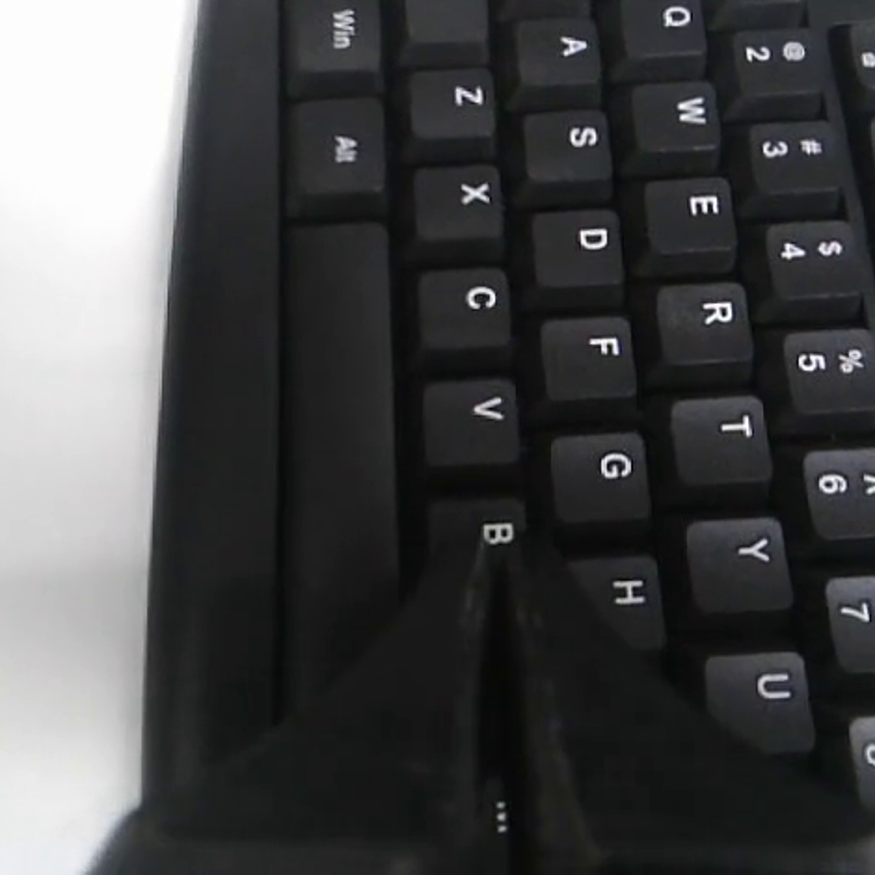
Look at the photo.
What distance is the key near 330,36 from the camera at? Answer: The depth of the key near 330,36 is 16.2 cm.
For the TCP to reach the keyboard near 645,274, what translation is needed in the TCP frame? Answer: The gripper-frame move from the fingertips to the keyboard is 2.5 cm right, 3.9 cm up and 4.7 cm forward.
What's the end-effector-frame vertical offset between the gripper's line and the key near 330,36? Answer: The up/down move of the end effector in its own frame that lines it up with the key near 330,36 is 7.5 cm up.
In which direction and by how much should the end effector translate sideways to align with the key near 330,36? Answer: The arm's lateral step to align the jaws with the key near 330,36 is 2.8 cm left.
